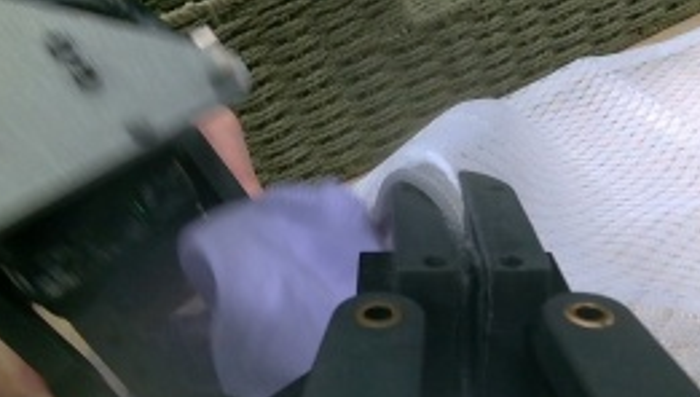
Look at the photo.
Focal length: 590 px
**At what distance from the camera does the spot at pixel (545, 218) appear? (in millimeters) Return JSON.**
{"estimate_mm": 264}

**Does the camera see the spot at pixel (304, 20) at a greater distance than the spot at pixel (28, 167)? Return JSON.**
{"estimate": true}

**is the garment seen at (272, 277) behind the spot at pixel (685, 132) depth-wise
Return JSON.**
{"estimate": false}

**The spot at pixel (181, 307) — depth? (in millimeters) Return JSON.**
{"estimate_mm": 152}

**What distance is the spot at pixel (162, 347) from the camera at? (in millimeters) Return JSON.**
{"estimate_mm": 147}

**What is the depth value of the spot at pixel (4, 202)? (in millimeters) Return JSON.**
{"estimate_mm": 99}

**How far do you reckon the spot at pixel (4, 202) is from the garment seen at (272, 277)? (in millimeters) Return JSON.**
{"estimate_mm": 45}

